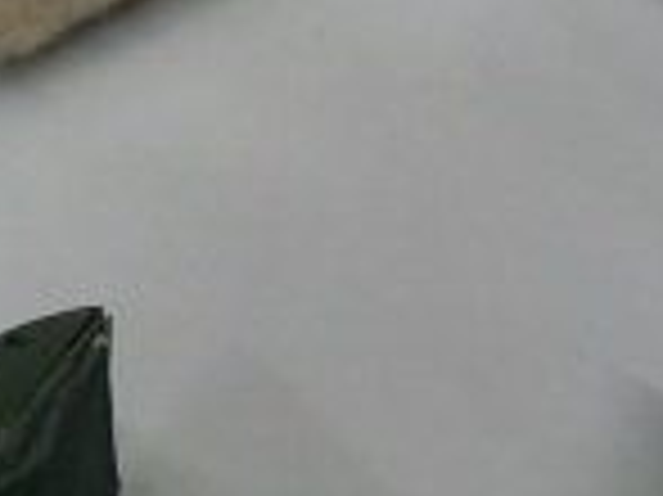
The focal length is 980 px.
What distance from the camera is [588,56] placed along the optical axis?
0.147 metres

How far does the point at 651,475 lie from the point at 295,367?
0.044m

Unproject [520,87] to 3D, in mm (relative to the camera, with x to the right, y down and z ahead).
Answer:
(27, -23, 144)

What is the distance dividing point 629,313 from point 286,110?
0.055 metres

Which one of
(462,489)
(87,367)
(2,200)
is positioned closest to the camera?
(87,367)

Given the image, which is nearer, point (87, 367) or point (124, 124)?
point (87, 367)

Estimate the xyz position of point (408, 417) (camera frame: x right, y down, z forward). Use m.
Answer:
(0.009, 0.020, 0.115)

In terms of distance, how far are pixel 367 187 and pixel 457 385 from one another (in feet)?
0.103

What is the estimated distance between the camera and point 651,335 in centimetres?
12.1

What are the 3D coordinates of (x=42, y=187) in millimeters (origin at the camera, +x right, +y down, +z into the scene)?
(-39, -8, 134)

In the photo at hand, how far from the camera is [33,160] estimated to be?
0.448ft

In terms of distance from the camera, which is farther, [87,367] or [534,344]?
[534,344]

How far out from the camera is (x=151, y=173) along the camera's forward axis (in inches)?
5.32

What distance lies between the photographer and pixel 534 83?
0.144 metres

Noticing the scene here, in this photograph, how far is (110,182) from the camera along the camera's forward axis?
134 mm

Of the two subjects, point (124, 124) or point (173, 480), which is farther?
point (124, 124)

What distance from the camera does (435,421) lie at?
0.115m

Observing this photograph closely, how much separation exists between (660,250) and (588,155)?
0.057 ft

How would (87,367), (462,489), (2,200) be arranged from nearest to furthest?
(87,367) → (462,489) → (2,200)

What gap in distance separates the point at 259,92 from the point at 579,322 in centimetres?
5.6

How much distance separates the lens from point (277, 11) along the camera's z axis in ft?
0.497

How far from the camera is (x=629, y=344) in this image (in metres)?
0.121
